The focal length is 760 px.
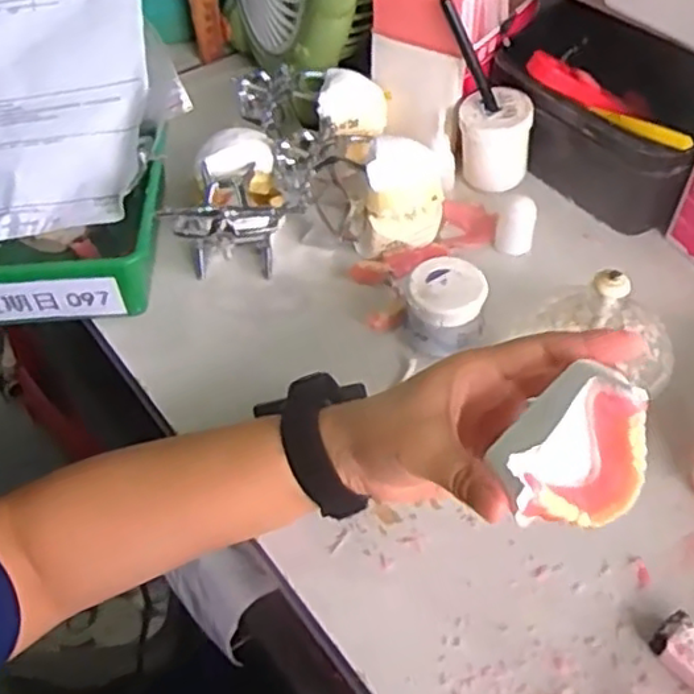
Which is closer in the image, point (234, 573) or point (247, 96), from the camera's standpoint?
point (234, 573)

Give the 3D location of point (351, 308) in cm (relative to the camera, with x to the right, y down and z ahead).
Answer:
(0.3, -2.8, 55.5)

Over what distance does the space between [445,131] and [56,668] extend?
2.946 ft

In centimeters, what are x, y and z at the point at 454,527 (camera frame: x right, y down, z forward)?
(6.2, 10.4, 44.7)

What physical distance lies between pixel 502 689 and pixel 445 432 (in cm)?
13.8

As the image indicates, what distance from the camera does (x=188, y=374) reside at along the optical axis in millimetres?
509

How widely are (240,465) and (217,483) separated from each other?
16 mm

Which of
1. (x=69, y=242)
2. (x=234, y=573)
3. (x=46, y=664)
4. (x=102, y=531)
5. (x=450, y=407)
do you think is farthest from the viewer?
(x=46, y=664)

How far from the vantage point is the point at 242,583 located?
509mm

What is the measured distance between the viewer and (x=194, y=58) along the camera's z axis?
0.795m

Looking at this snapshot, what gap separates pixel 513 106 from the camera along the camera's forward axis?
0.602 metres

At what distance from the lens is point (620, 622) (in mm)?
406

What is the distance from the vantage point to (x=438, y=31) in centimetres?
58.3

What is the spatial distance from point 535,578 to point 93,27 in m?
0.471

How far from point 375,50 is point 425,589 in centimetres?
42.8

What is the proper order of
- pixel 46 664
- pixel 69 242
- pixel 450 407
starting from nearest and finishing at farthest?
pixel 450 407, pixel 69 242, pixel 46 664

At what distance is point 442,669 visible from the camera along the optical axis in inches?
15.38

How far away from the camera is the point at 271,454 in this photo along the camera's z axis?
1.308 feet

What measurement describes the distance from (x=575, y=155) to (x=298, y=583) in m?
0.420

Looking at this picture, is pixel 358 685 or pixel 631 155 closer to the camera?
pixel 358 685

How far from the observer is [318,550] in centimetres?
42.8

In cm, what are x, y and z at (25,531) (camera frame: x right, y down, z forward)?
(-16.9, 9.7, 39.7)

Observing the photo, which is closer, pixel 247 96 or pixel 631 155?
pixel 631 155
